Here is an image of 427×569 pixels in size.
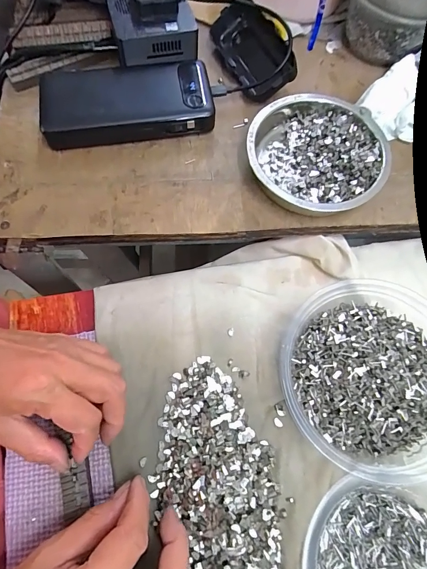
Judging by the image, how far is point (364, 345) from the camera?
0.804 feet

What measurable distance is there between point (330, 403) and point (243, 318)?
9.5 centimetres

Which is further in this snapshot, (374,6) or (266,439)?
(374,6)

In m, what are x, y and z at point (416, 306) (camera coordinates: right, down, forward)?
(0.153, 0.017, 0.259)

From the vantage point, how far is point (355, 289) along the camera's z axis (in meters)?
0.260

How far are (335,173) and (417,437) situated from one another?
0.706 ft

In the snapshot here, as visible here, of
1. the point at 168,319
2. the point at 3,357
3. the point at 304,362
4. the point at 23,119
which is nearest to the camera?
the point at 3,357

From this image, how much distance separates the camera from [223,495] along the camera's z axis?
0.228m

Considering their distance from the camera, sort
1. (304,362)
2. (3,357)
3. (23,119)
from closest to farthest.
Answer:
(3,357), (304,362), (23,119)

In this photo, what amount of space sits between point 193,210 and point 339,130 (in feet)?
0.497

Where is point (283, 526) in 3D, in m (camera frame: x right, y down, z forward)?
(0.049, 0.170, 0.241)

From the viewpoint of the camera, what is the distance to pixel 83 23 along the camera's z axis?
0.351 m

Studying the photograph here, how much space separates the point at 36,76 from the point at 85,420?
12.79 inches

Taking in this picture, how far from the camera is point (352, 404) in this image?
0.777 ft

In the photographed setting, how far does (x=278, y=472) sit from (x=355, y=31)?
414mm

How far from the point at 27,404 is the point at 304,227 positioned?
244mm

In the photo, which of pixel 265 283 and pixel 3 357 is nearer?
pixel 3 357

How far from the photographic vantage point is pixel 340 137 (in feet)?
1.012

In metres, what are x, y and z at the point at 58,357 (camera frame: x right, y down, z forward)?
(-0.101, 0.048, 0.225)

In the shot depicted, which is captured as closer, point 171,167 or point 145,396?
point 145,396

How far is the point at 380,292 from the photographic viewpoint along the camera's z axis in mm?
259

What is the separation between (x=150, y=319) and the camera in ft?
0.965

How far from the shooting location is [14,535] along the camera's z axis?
23.4cm
